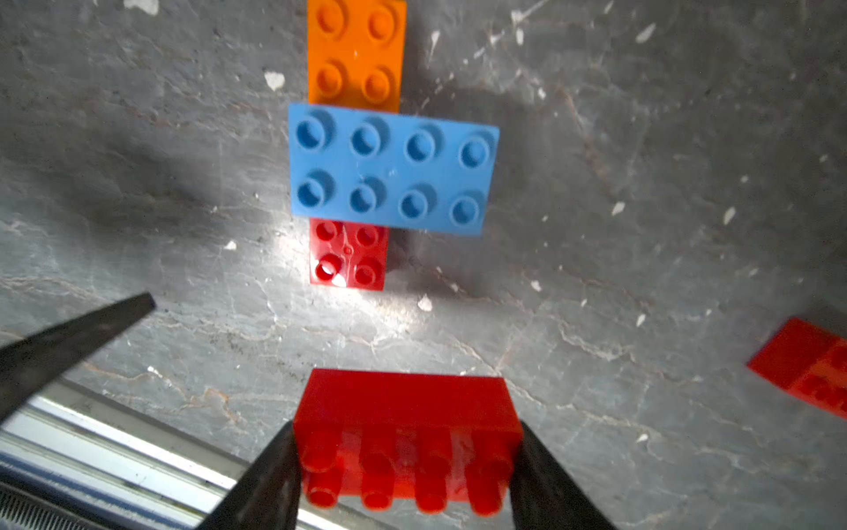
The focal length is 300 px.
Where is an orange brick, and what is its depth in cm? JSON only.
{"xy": [357, 32], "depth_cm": 9.7}
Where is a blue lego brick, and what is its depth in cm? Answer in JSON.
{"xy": [384, 170], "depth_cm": 9.3}
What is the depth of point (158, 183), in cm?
13.3
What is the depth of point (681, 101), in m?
0.119
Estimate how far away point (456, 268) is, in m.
0.144
